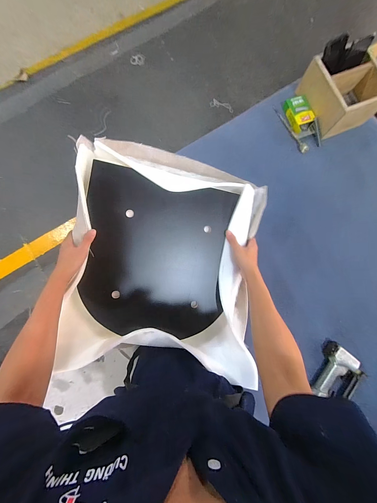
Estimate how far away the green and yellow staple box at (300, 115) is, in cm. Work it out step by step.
Edge pixels: (288, 98), (305, 130)
Physical size ≈ 13.2 cm
Apparent size = √((305 − 288)² + (130 − 98)²) = 36 px
Focal length ≈ 210 px
Depth = focal length × physical size ÷ apparent size = 210 × 13.2 ÷ 36 = 77.0 cm
